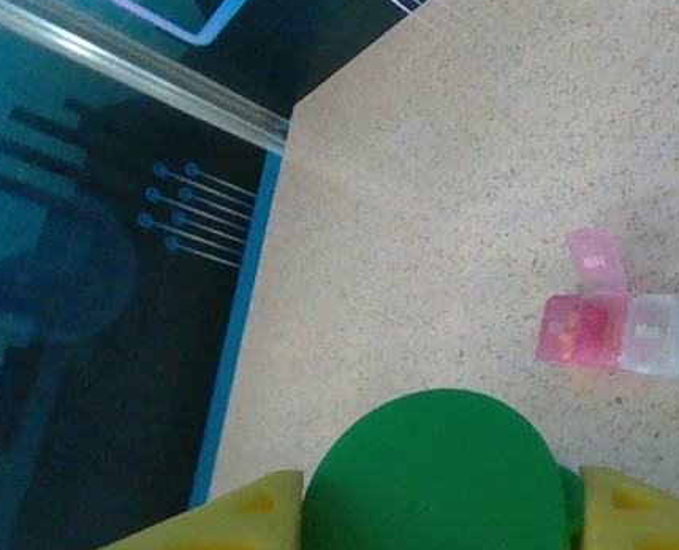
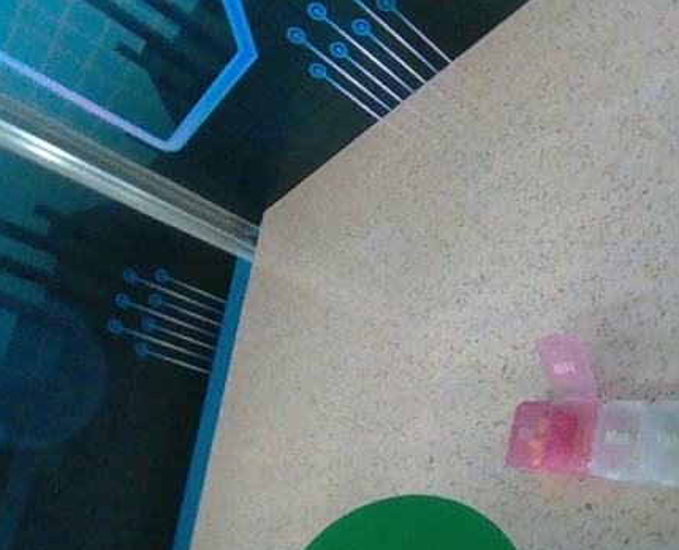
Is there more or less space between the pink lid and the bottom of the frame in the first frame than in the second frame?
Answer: More.
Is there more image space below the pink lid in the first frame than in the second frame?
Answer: Yes.
